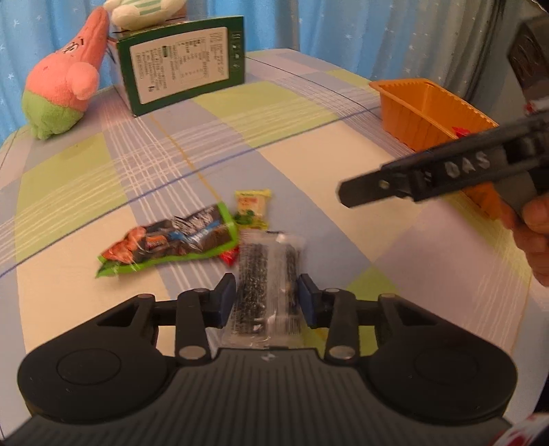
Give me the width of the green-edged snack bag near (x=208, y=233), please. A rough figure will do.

3cm

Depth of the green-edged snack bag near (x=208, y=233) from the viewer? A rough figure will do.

18cm

